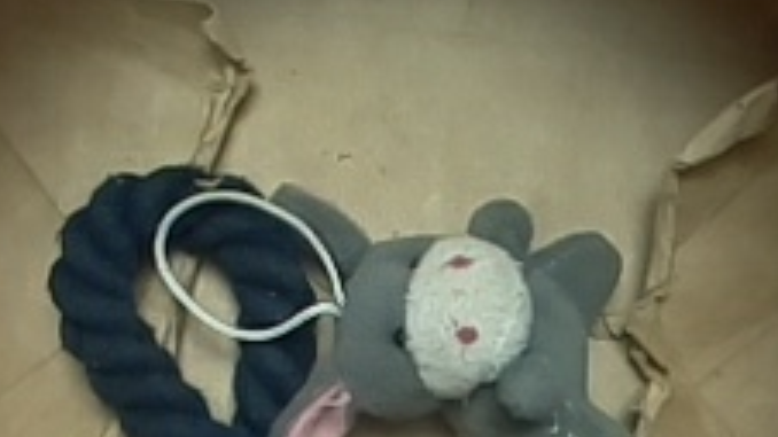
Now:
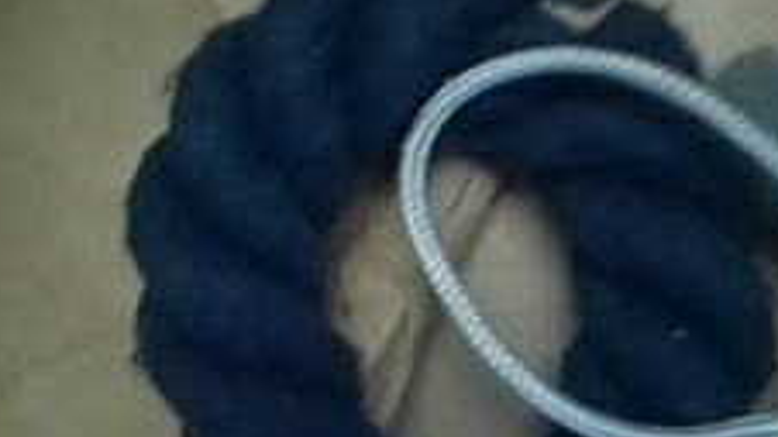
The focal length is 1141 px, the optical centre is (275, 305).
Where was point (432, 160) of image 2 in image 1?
[167, 247]
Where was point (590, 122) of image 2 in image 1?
[222, 221]
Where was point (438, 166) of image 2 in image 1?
[171, 252]
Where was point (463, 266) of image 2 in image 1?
[190, 291]
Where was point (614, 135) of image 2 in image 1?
[233, 225]
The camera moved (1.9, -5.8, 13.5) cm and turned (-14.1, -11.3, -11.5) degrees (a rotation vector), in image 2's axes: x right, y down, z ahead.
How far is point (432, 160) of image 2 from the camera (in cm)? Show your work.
Match in image 1: (167, 247)
Lens distortion: small
Corrected for the turn = (167, 247) rotated by (14.1, 11.3, 11.5) degrees = (436, -42)
Parallax in y = -42 - 160 = -202 px
Pixels from centre = -42 - 305 = -347 px
Depth = (focal length · move down - pixels from centre · move ahead) / parallax = (1141 · (-5.8) - (-347) · 13.5) / (-202) = (-6617.8 - (-4684.5)) / (-202) = -1933.3 / (-202) = 9.6 cm
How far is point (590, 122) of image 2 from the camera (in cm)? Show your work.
Match in image 1: (222, 221)
Lens distortion: small
Corrected for the turn = (222, 221) rotated by (14.1, 11.3, 11.5) degrees = (500, -61)
Parallax in y = -61 - 122 = -183 px
Pixels from centre = -61 - 305 = -366 px
Depth = (focal length · move down - pixels from centre · move ahead) / parallax = (1141 · (-5.8) - (-366) · 13.5) / (-183) = (-6617.8 - (-4941)) / (-183) = -1676.8 / (-183) = 9.2 cm
